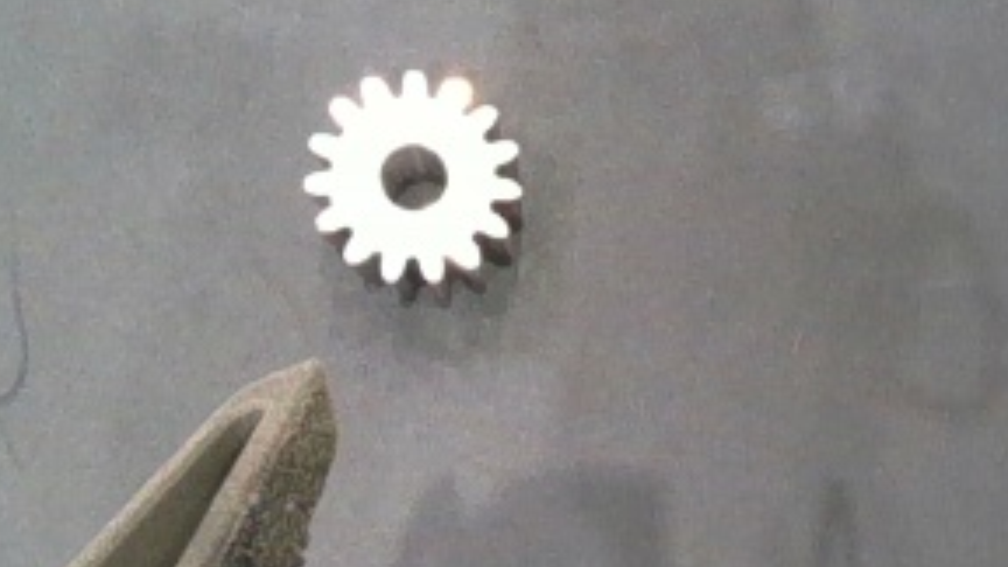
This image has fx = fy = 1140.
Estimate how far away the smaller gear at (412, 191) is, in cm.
26.4
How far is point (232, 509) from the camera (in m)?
0.101
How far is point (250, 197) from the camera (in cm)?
29.1
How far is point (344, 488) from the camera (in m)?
0.293
